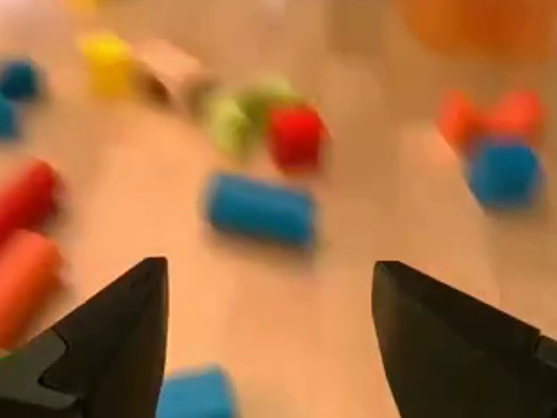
Please report the distance between the lens and the surface at (213, 225). Use a full sentence. From where the picture was taken, the surface at (213, 225) is about 33.4 centimeters away.
How far is the surface at (0, 290) from me, looking through this camera? Use a full sentence. In this image, the depth of the surface at (0, 290) is roughly 25.7 centimeters.
Is it the case that the surface at (407, 84) is closer to the camera than the surface at (215, 4)? Yes or no? Yes.
Which has more distance from the camera: the surface at (336, 250) or the surface at (393, 127)? Use a full sentence. Ranking the surface at (393, 127) and the surface at (336, 250) by depth, the farther comes out as the surface at (393, 127).
